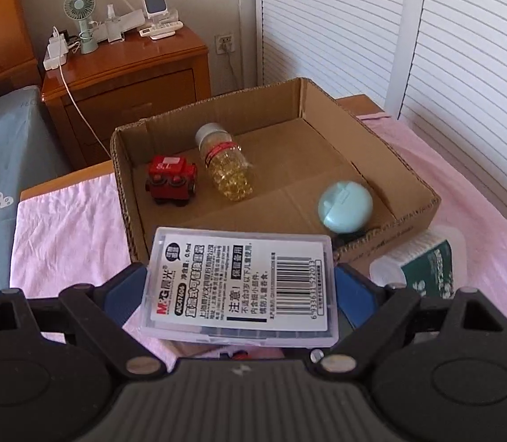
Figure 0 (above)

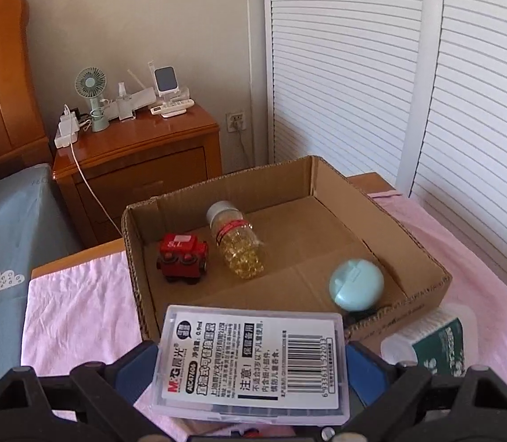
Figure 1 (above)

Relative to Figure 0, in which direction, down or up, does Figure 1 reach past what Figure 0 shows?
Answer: up
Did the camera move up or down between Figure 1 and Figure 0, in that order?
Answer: down
